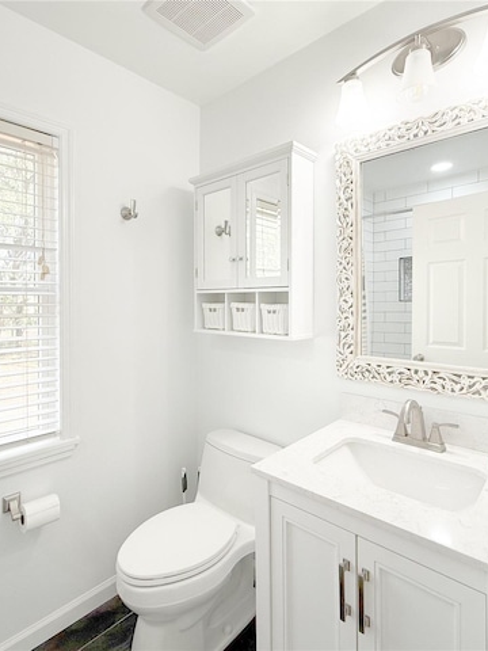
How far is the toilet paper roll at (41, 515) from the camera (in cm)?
142.4
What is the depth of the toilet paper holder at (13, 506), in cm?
140.8
